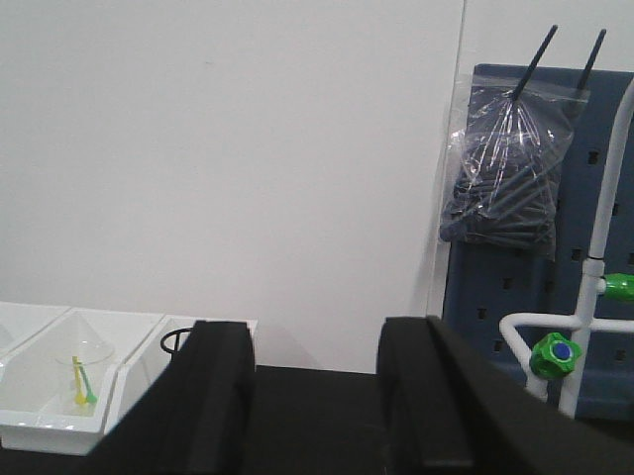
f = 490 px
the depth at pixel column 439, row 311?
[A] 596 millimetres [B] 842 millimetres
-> B
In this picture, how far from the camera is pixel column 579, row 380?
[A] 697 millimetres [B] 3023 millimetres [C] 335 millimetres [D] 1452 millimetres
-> A
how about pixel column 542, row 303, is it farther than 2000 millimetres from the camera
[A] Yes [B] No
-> B
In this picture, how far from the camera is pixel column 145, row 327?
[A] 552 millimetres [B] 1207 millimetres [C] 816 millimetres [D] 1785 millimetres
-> C
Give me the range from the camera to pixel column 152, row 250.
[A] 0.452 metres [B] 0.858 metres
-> B
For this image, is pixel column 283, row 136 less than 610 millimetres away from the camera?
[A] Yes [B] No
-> B
